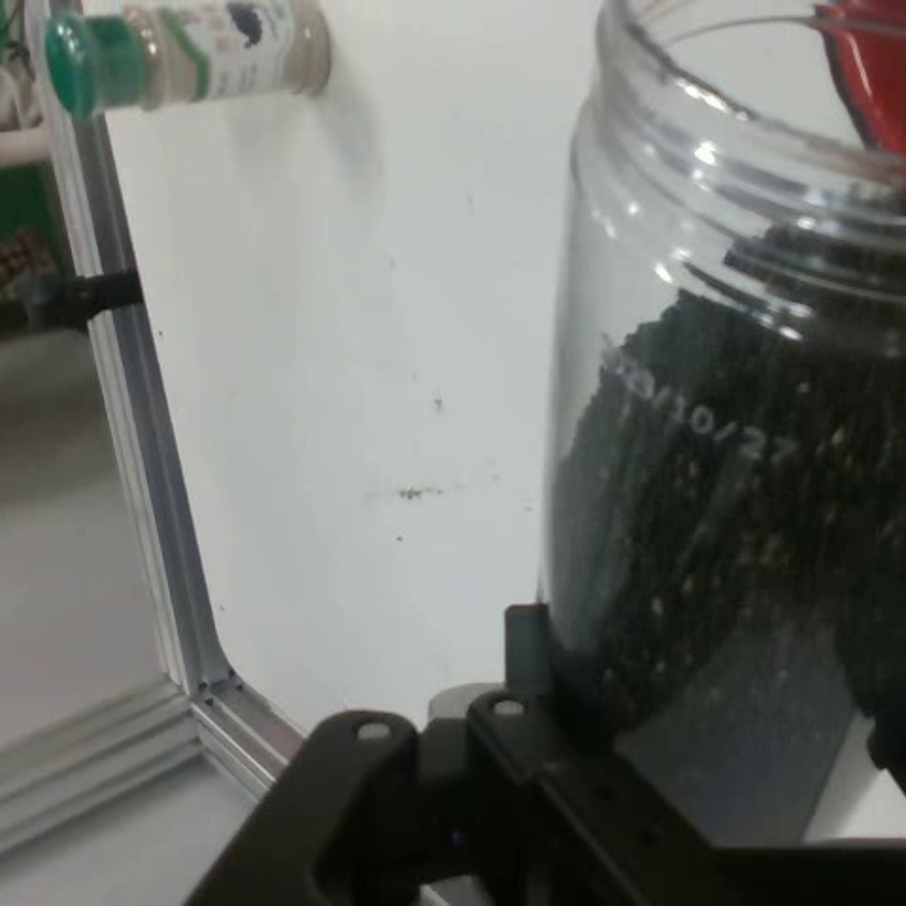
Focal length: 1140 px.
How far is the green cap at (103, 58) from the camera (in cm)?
41.2
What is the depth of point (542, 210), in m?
0.395
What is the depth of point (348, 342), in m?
0.529
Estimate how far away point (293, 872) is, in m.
0.103
